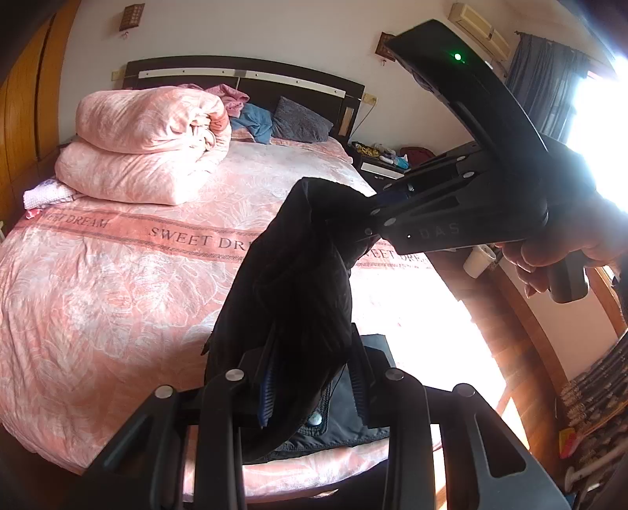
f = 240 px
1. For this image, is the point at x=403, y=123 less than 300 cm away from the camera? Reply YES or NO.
YES
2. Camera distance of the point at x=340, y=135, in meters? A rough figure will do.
roughly 1.80 m
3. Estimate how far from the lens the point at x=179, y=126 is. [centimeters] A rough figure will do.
roughly 56 cm
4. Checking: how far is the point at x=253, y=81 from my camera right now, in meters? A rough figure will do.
roughly 1.36 m
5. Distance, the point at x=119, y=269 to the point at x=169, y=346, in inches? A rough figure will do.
roughly 10 in
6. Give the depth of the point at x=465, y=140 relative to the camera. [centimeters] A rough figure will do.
roughly 203 cm
